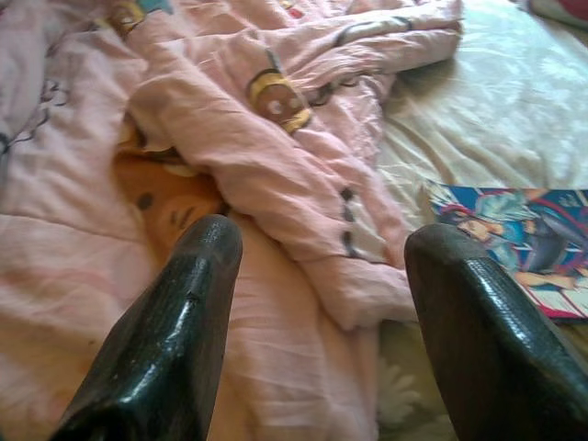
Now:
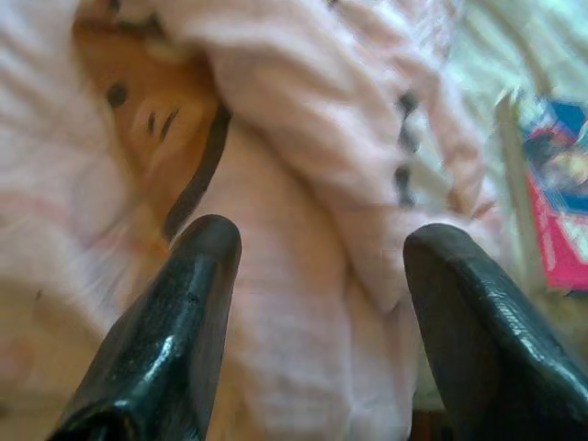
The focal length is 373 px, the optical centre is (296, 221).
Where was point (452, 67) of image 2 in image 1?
[380, 169]
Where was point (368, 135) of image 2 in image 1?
[322, 213]
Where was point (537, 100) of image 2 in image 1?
[443, 187]
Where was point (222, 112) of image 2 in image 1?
[223, 207]
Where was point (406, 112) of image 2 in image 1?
[347, 198]
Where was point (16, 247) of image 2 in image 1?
[73, 310]
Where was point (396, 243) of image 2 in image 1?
[348, 280]
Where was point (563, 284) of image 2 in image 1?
hidden
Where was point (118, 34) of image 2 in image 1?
[146, 160]
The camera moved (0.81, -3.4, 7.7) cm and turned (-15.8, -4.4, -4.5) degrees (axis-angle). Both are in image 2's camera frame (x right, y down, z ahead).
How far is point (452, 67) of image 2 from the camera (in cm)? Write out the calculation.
Match in image 1: (380, 169)
Lens distortion: small
Without the rotation = (380, 169) rotated by (15.8, 4.4, 4.5) degrees = (428, 64)
Parallax in x = 428 − 452 = -24 px
Pixels from centre = 428 − 296 = 132 px
Depth = (focal length × move right − pixels from centre × move ahead) ÷ parallax = (373 × 0.81 − 132 × 7.7) ÷ (-24) = (302.13 − 1016.4) ÷ (-24) = -714.27 ÷ (-24) = 29.8 cm
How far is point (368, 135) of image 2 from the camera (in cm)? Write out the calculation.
Match in image 1: (322, 213)
Lens distortion: small
Without the rotation = (322, 213) rotated by (15.8, 4.4, 4.5) degrees = (358, 110)
Parallax in y = 110 − 135 = -25 px
Pixels from centre = 110 − 221 = -111 px
Depth = (focal length × move down − pixels from centre × move ahead) ÷ parallax = (373 × (-3.4) − (-111) × 7.7) ÷ (-25) = (-1268.2 − (-854.7)) ÷ (-25) = -413.5 ÷ (-25) = 16.5 cm
